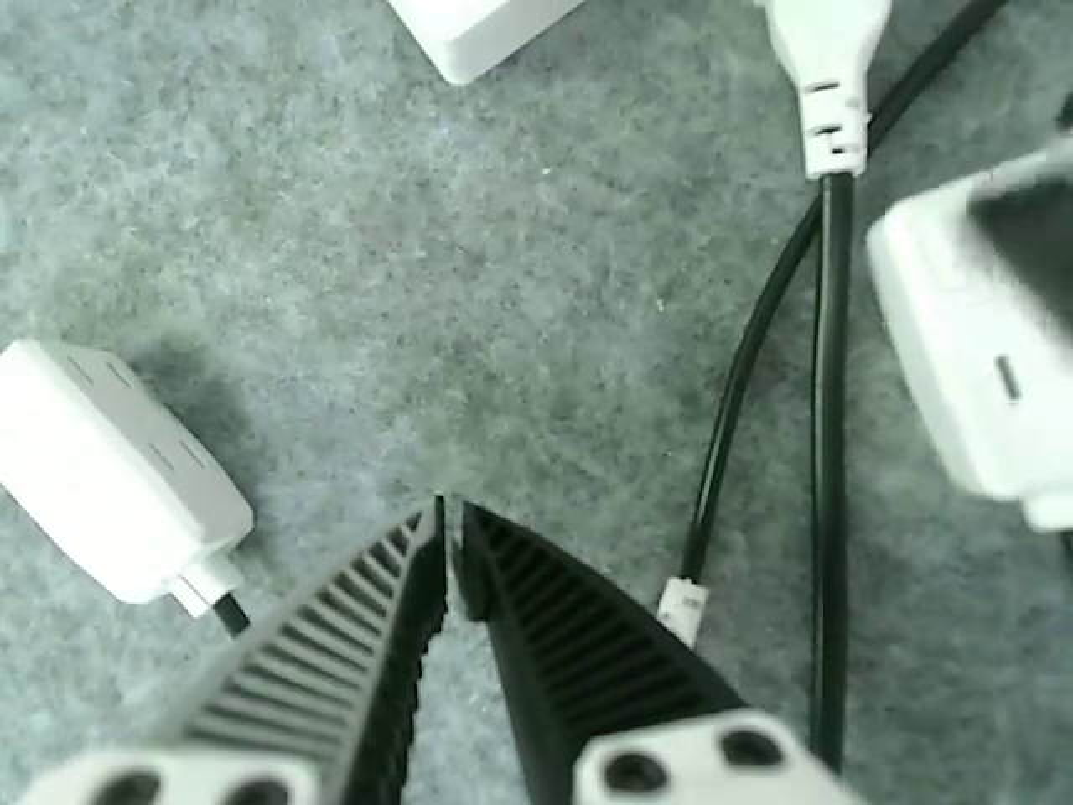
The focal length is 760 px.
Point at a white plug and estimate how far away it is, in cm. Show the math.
Position in the image: (103, 465)
Opposite edges: (49, 534), (174, 417)
Size in the image = √((174 - 49)² + (534 - 417)²) = 171 px
Physical size ≈ 3.1 cm
Distance from the camera = focal length × physical size / size in the image = 760 × 3.1 / 171 = 13.8 cm
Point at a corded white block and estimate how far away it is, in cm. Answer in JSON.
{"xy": [466, 34], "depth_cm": 12.7}
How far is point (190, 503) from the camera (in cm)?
13.5
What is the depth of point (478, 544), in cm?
11.0
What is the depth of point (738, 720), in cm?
7.4
